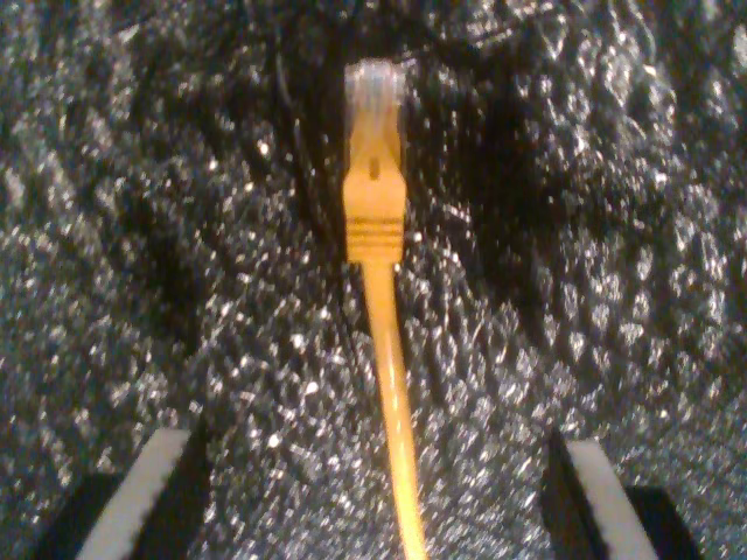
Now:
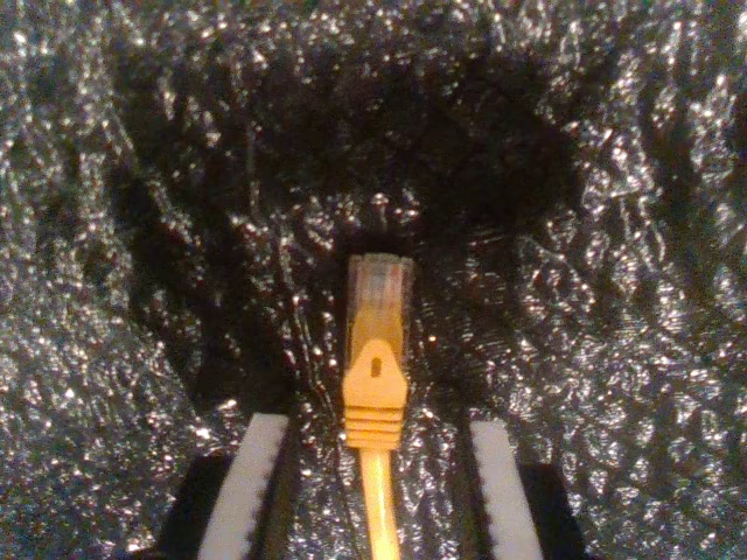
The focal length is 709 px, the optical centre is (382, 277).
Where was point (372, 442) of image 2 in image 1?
[374, 257]
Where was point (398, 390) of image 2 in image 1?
[398, 194]
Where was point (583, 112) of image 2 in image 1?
out of view
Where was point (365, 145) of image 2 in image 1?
out of view
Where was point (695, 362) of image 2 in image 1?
[695, 175]
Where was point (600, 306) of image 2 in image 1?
[597, 115]
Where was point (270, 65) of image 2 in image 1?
out of view
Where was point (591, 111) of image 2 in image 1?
out of view
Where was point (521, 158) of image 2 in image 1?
out of view
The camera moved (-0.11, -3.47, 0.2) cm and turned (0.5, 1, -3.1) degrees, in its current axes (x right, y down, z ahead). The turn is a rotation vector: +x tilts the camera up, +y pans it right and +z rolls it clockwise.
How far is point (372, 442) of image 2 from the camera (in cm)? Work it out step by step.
Match in image 1: (374, 257)
Lens distortion: small
With the camera's turn undone = (374, 257) rotated by (-0.5, -1, 3.1) degrees = (363, 262)
Disparity in y = 262 - 442 = -180 px
Pixels from centre = 262 - 277 = -15 px
Depth = (focal length · move down - pixels from centre · move ahead) / disparity = (709 · (-3.47) - (-15) · 0.2) / (-180) = (-2460.23 - (-3)) / (-180) = -2457.23 / (-180) = 13.7 cm
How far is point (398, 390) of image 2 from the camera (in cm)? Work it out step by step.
Match in image 1: (398, 194)
Lens distortion: small
With the camera's turn undone = (398, 194) rotated by (-0.5, -1, 3.1) degrees = (390, 201)
Disparity in y = 201 - 390 = -189 px
Pixels from centre = 201 - 277 = -76 px
Depth = (focal length · move down - pixels from centre · move ahead) / disparity = (709 · (-3.47) - (-76) · 0.2) / (-189) = (-2460.23 - (-15.2)) / (-189) = -2445.03 / (-189) = 12.9 cm
